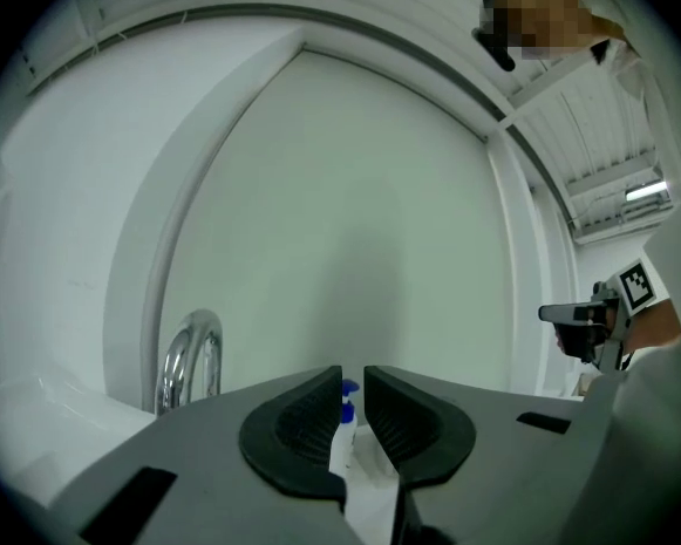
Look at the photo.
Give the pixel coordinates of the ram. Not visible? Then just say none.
none

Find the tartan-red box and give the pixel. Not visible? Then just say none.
none

